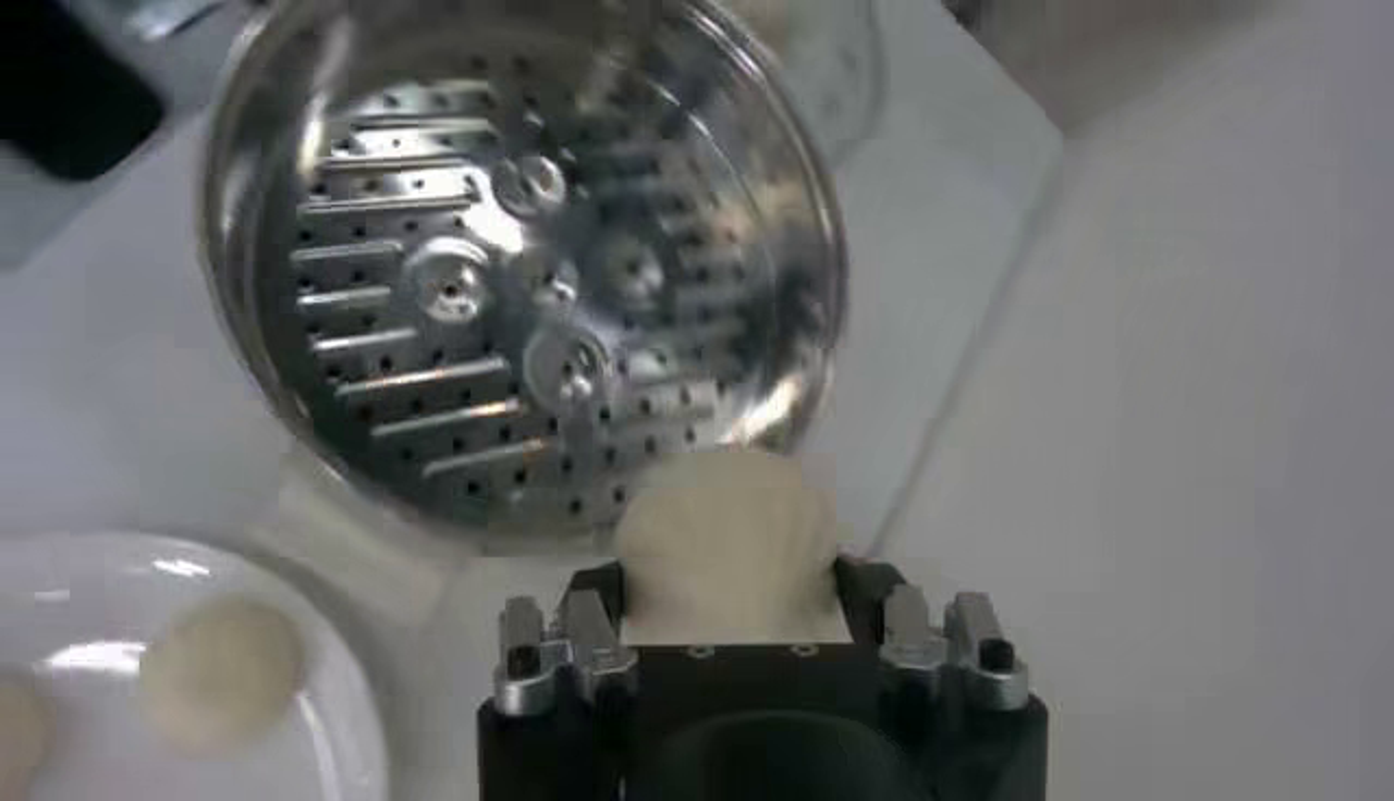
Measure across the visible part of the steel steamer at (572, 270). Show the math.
Physical size ≈ 29.1 cm
Edge pixels: (205, 270), (846, 270)
Size in pixels = 846 − 205 = 641 px
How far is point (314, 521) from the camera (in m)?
0.29
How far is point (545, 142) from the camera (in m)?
0.41
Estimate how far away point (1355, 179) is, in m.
0.44
